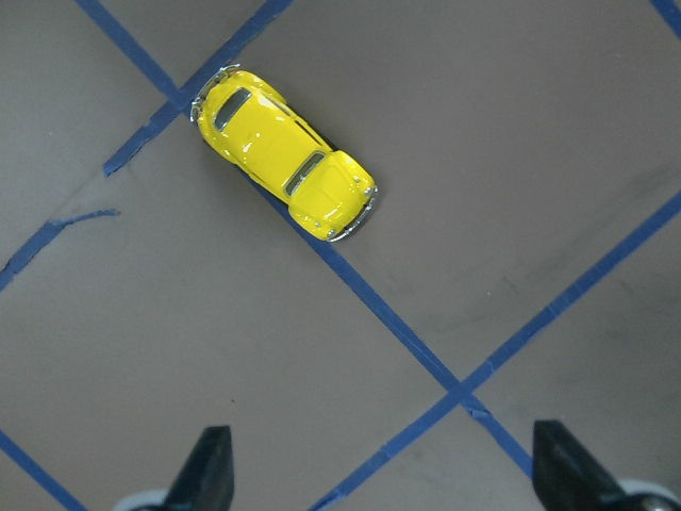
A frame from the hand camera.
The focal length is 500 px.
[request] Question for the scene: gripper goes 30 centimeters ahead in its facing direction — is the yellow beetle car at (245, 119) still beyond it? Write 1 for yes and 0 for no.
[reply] 0
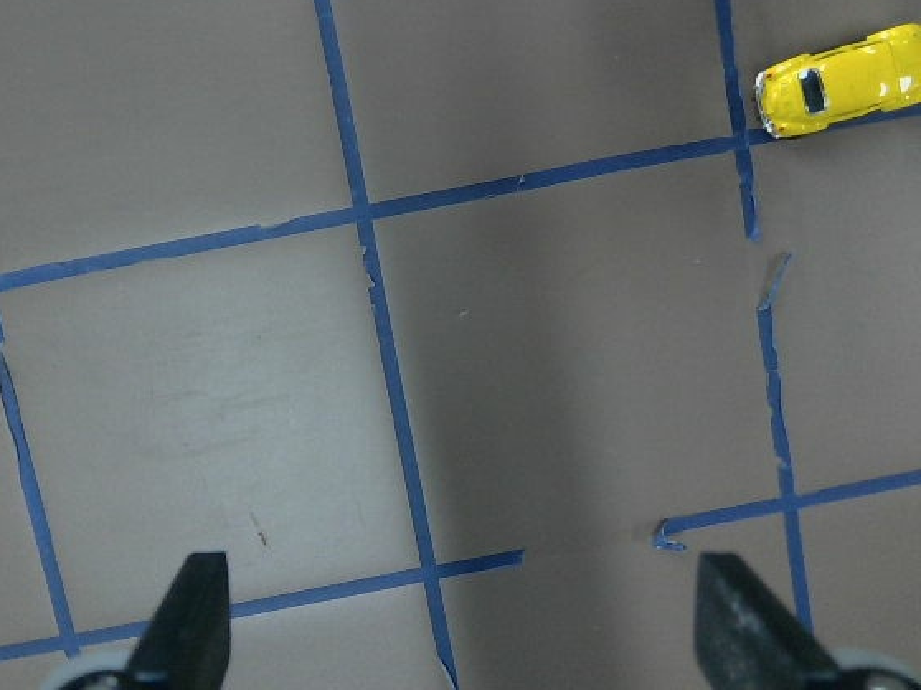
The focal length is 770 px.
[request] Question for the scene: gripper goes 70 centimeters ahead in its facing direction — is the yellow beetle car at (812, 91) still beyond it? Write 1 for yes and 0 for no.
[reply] 0
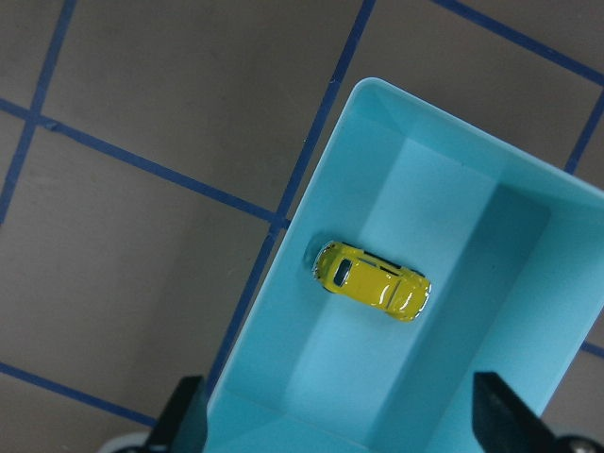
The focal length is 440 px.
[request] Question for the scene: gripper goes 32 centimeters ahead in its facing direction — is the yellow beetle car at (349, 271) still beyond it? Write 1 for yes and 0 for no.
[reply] 0
